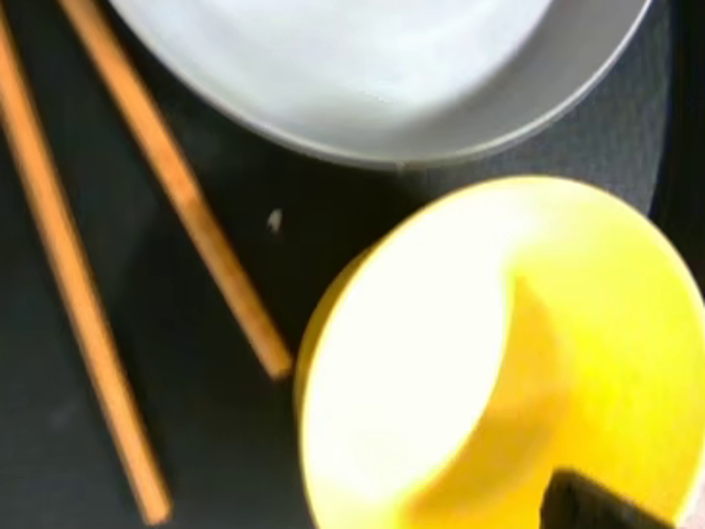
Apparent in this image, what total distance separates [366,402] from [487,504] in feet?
0.173

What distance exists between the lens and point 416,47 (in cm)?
20.0

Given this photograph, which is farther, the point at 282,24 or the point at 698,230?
the point at 698,230

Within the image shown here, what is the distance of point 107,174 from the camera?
0.555 ft

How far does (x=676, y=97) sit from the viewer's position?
0.235 metres

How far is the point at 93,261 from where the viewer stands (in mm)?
169

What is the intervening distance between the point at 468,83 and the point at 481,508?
0.135 metres

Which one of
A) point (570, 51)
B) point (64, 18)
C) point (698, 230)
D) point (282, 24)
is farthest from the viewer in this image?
point (698, 230)

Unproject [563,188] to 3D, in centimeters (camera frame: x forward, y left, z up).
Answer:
(16.4, -5.1, 1.9)

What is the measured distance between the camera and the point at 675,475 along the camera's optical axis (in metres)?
0.186

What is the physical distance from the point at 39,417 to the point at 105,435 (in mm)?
19

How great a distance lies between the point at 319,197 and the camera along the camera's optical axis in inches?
7.54

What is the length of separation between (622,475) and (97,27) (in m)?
0.198

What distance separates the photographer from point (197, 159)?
17.8 centimetres

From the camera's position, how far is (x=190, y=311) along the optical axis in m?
0.179

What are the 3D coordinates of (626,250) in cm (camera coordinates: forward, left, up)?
(18.0, -7.3, 0.4)

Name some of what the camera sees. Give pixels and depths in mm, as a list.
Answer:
- chopsticks (49, 226): 161 mm
- yellow bowl (514, 400): 215 mm

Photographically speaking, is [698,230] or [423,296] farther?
[698,230]
